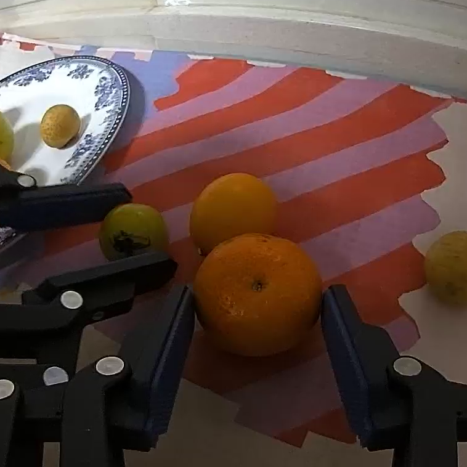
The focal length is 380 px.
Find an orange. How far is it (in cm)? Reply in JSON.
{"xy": [257, 286], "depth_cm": 11.0}
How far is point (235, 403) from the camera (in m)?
0.119
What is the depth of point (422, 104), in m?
0.200
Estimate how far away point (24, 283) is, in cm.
16.0
